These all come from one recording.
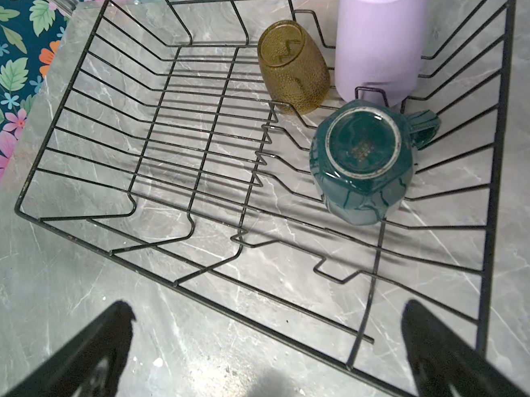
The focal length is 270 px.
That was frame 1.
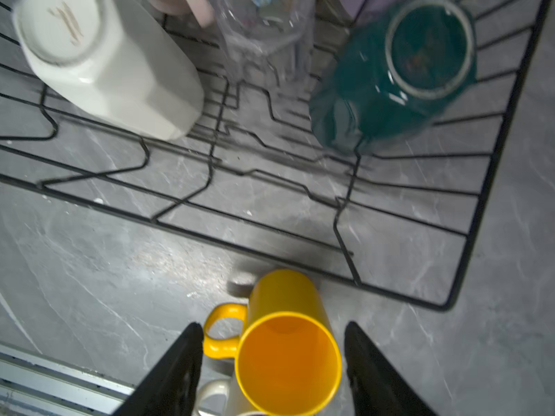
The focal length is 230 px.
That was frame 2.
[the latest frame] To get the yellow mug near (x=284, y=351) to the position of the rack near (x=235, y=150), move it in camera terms 5.2 centimetres left, 19.4 centimetres up and 2.9 centimetres forward.
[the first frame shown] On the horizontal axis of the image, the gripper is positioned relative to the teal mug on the left.
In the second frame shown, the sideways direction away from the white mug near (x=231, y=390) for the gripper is right.
